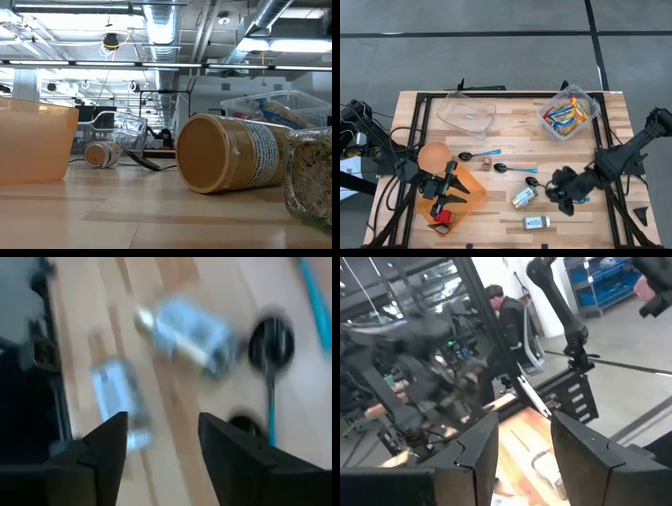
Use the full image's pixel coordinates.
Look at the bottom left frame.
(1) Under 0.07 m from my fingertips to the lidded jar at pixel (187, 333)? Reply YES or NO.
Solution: NO
